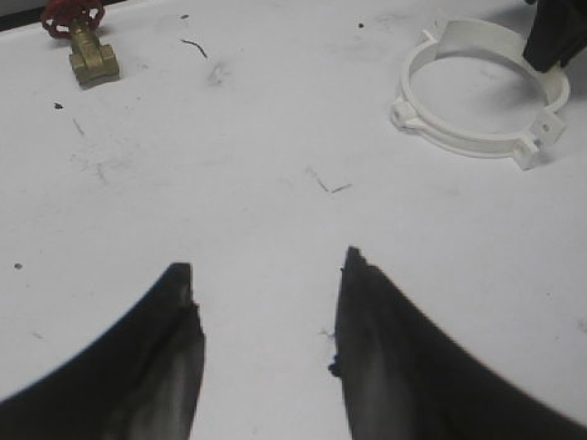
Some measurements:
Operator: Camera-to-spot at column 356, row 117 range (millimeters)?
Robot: 472
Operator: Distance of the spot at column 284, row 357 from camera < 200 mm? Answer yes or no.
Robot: no
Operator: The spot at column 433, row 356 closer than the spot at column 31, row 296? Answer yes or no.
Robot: yes
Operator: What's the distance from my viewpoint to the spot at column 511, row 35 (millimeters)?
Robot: 501
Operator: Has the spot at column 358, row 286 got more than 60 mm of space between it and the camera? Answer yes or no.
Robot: yes
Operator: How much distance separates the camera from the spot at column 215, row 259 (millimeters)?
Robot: 394
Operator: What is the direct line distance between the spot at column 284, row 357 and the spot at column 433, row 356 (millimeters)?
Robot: 277
